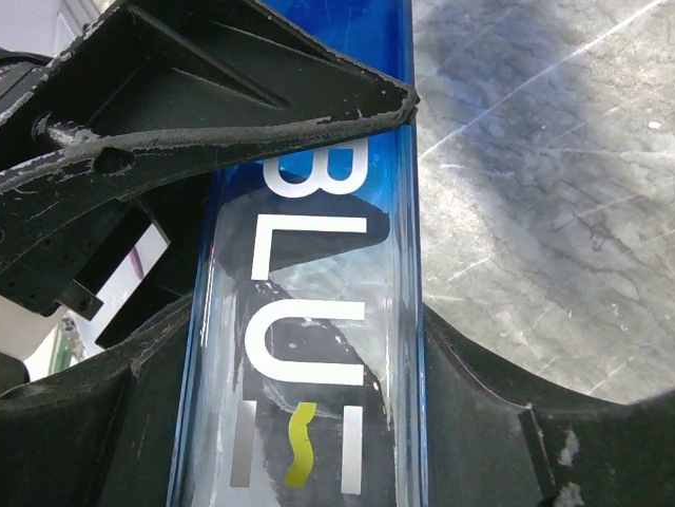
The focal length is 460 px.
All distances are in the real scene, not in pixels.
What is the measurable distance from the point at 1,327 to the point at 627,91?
0.889 ft

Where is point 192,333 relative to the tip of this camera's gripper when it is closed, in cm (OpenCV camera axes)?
(-2.7, 0.2, -3.5)

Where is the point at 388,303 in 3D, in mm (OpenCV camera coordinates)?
(12, 12, 110)

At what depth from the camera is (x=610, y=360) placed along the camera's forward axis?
232mm

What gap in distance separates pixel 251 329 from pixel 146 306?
81 mm

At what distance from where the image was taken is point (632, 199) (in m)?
0.217

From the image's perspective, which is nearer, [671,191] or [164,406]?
[164,406]

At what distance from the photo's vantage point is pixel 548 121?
0.780ft

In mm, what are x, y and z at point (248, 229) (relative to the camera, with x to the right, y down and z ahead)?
(-24, -6, 120)

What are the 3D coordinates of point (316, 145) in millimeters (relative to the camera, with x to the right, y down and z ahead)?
(-6, -30, 125)

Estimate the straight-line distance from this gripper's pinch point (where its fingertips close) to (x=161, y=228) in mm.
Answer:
73

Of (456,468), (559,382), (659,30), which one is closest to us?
(456,468)

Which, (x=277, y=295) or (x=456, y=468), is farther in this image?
(x=277, y=295)

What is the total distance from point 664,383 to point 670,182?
9.4 centimetres

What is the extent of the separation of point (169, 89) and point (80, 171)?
36mm

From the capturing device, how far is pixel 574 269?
238 mm

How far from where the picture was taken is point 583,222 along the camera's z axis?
0.233 metres

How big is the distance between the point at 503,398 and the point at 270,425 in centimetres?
5.3

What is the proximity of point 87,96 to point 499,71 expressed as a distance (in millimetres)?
213

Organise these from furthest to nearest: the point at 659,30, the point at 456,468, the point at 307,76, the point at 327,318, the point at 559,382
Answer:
the point at 559,382 → the point at 659,30 → the point at 307,76 → the point at 327,318 → the point at 456,468

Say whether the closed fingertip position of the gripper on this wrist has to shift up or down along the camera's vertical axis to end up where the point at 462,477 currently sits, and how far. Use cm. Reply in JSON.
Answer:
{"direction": "down", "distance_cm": 2.1}

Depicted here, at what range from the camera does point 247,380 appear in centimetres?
10.5

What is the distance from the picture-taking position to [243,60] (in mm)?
131

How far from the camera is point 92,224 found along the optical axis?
0.145m

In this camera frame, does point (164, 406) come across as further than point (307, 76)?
No

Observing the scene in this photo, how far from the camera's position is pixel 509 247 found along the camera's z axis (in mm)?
260

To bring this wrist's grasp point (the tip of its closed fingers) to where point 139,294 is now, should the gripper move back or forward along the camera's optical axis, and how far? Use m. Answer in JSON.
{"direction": "forward", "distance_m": 0.025}
